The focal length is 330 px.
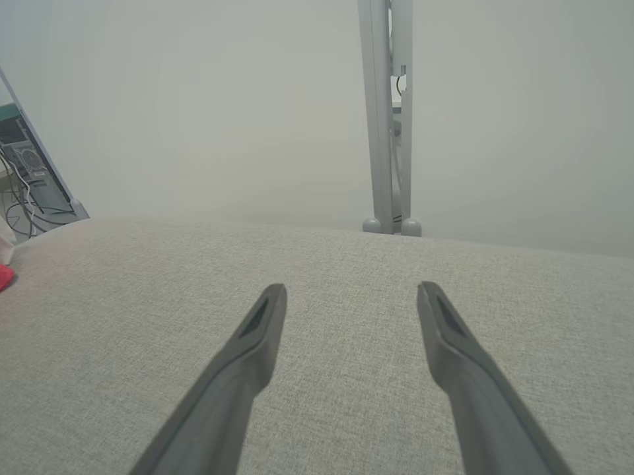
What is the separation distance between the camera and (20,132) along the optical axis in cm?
148.2

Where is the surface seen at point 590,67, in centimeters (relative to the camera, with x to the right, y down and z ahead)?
(35.3, -22.3, 39.9)

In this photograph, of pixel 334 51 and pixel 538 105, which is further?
pixel 334 51

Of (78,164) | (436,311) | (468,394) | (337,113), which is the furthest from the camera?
(78,164)

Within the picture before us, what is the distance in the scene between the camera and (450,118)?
50.9 centimetres

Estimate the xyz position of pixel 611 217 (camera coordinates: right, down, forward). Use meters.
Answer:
(0.460, -0.034, 0.467)

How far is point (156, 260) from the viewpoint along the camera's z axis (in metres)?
0.362

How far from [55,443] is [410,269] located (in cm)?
26.7

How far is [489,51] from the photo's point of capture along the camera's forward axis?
1.458 ft

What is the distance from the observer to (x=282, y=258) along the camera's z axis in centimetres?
32.8

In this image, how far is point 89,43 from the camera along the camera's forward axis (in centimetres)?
72.3

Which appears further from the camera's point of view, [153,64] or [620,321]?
[153,64]

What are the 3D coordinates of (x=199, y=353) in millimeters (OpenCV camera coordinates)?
(-81, 80, 224)

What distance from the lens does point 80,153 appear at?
3.062 ft

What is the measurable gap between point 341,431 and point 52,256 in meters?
0.430

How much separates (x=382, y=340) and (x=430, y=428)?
0.214ft

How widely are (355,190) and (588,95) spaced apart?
382 mm

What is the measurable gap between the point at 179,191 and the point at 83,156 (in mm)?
316

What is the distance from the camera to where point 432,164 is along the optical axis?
21.98 inches

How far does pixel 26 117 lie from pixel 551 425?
4.198 ft

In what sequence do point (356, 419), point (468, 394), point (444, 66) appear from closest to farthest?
point (468, 394) < point (356, 419) < point (444, 66)

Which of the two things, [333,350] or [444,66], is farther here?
[444,66]

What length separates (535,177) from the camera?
1.614 ft
